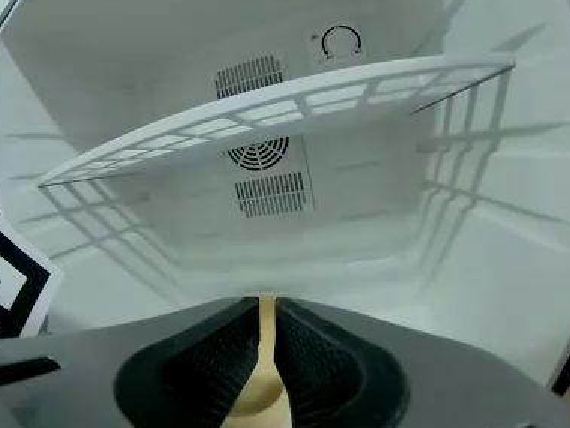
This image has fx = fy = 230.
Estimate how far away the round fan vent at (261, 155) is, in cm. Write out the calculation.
True size ~ 6.8 cm
Edge pixels: (236, 162), (287, 150)
Size in the image = sqrt((287 - 236)**2 + (162 - 150)**2) = 52 px
Distance = focal length * true size / size in the image = 230 * 6.8 / 52 = 30.1 cm
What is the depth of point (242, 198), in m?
0.31
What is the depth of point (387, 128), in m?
0.25
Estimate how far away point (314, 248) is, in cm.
29.8
